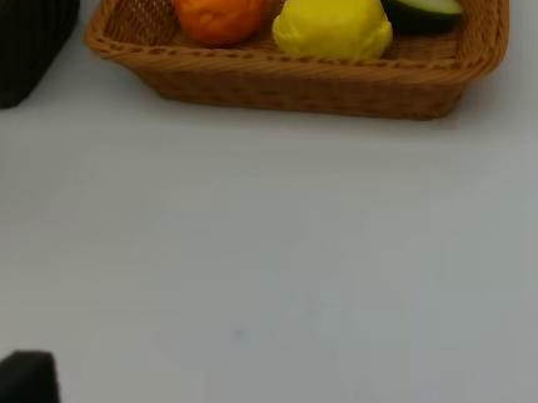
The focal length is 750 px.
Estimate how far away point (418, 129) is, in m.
0.549
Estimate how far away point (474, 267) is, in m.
0.460
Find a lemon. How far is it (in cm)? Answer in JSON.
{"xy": [335, 20], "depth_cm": 53.0}
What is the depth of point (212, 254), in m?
0.478
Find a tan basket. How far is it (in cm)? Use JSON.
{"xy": [422, 76], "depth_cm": 48.7}
